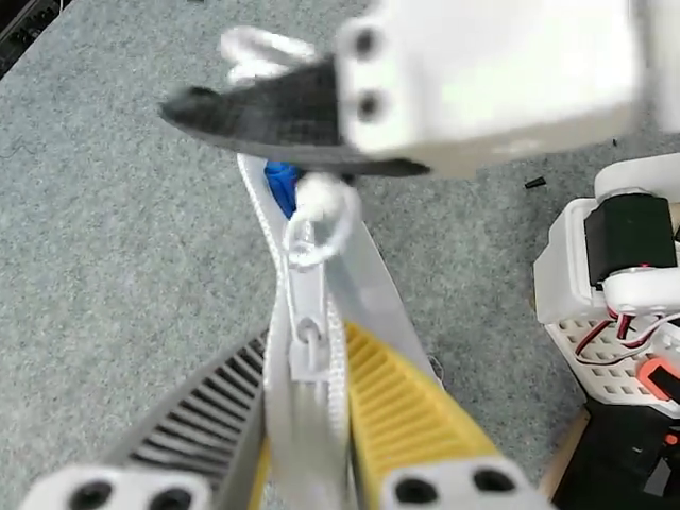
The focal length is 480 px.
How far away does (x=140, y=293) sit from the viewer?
355mm

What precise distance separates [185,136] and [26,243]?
152 mm

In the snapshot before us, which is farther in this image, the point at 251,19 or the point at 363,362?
the point at 251,19

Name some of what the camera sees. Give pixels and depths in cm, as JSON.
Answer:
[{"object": "zip slider", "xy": [310, 344], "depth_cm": 10.6}]

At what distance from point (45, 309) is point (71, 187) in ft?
0.33

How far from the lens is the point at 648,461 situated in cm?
26.0

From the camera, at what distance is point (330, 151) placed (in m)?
0.11

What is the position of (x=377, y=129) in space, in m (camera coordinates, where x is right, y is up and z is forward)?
(0.009, 0.023, 0.094)

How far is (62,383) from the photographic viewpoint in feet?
1.12

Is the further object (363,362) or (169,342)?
(169,342)

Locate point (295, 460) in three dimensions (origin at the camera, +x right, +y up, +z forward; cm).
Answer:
(-0.7, -4.4, 10.1)

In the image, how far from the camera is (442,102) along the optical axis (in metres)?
0.09

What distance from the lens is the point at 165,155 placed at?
395 millimetres

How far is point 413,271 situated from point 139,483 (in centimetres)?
27.5

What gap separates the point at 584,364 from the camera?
27.9cm

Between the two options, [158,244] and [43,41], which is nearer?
[158,244]

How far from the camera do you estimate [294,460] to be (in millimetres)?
101

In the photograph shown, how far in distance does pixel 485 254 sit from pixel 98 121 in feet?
1.10
